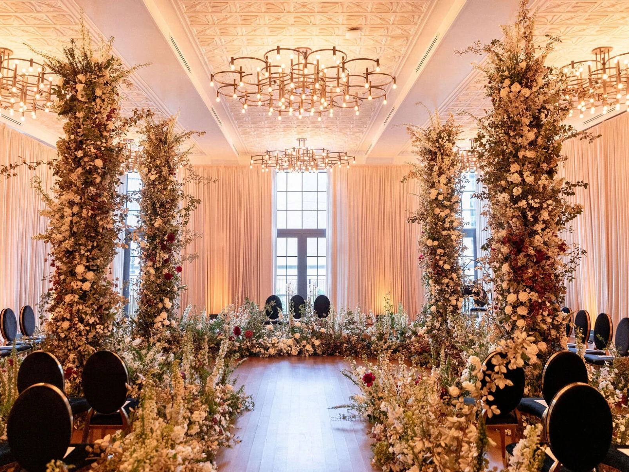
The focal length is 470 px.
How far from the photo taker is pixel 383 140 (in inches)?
403

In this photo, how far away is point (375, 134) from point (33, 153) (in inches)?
275

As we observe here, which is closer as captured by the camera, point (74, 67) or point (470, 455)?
point (470, 455)

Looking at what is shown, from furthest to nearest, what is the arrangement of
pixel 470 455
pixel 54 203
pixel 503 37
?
1. pixel 503 37
2. pixel 54 203
3. pixel 470 455

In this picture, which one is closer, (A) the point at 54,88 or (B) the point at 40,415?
(B) the point at 40,415

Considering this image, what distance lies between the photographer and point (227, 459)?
411cm

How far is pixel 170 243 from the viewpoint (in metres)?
6.76

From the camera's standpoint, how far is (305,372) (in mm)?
7370

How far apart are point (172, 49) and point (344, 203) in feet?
23.8

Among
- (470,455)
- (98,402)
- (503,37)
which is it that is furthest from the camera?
(503,37)

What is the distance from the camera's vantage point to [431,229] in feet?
23.3

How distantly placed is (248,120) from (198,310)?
5.12 m

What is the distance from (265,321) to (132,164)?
3854 millimetres

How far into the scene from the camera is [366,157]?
12.0 metres

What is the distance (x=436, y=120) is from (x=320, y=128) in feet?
11.1

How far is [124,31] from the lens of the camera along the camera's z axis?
5.09m

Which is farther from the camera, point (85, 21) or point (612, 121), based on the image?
point (612, 121)

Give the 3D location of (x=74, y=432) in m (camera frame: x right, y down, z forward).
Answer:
(-2.30, 1.87, 4.40)

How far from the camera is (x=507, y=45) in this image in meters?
4.45

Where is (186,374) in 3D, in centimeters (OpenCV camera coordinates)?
(-114, 123, 412)

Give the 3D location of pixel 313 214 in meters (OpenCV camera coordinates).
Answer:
(-0.02, -0.57, 12.65)

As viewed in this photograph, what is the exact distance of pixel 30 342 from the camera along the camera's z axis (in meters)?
6.68

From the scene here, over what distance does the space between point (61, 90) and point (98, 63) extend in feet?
1.44
